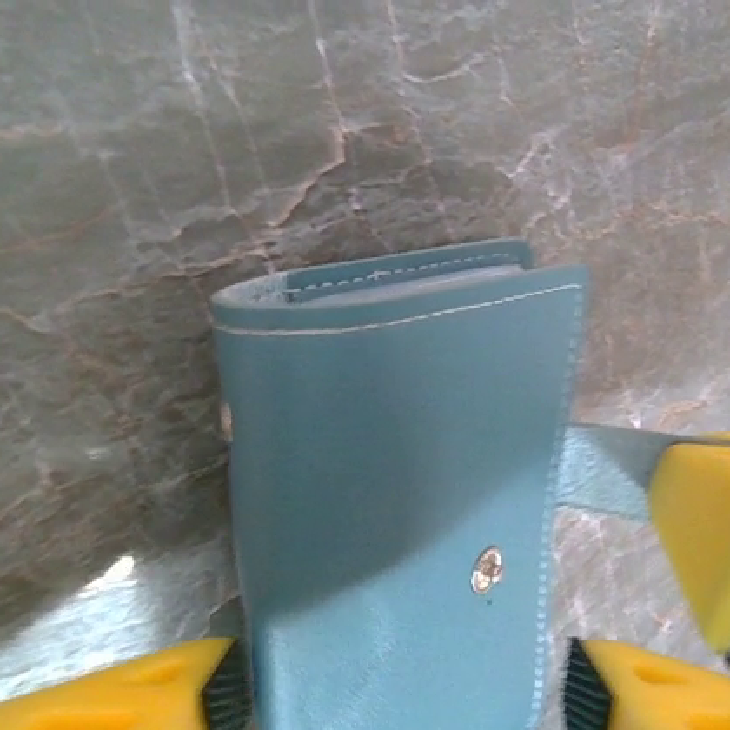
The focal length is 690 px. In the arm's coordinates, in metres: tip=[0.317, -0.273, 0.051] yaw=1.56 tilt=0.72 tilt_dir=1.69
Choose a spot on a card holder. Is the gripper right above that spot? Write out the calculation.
Card holder: pixel (390, 524)
Going straight down, the gripper lands at: (349, 627)
Gap right in the picture ≈ 0.008 m
Gap up in the picture ≈ 0.015 m
Picture right, in the arm's axes = (cos(yaw), sin(yaw)) = (cos(1.56), sin(1.56)) = (0.011, 1.000)
Picture up, in the arm's axes = (-sin(yaw), cos(yaw)) = (-1.000, 0.011)
Move = gap right × picture right + gap up × picture up = 0.008 × (0.011, 1.000) + 0.015 × (-1.000, 0.011) = (-0.015, 0.008) m
Target = tip + move = (0.317, -0.273) + (-0.015, 0.008) = (0.302, -0.265) m
Length of the move = √((-0.015)² + 0.008²) = 0.017 m
Lined up (within 0.02 m)? 0.017 < 0.02, so yes
